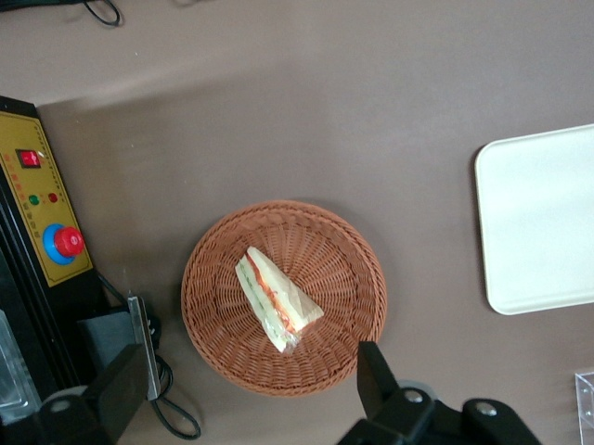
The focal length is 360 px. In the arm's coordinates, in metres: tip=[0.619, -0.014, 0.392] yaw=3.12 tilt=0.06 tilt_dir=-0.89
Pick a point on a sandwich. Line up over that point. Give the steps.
Sandwich: pixel (277, 298)
Going straight down, the gripper lands at: (300, 233)
Offset right in the picture ≈ -0.028 m
Offset up in the picture ≈ -0.076 m
Picture right, in the arm's axes = (cos(yaw), sin(yaw)) = (cos(3.12), sin(3.12)) = (-1.000, 0.022)
Picture up, in the arm's axes = (-sin(yaw), cos(yaw)) = (-0.022, -1.000)
Move = offset right × picture right + offset up × picture up = -0.028 × (-1.000, 0.022) + (-0.076) × (-0.022, -1.000) = (0.030, 0.075) m
Goal = tip + move = (0.619, -0.014) + (0.030, 0.075) = (0.649, 0.061) m
Length of the move = √(0.030² + 0.075²) = 0.081 m
Already lined up (within 0.02 m)? 0.081 ≥ 0.02, so no
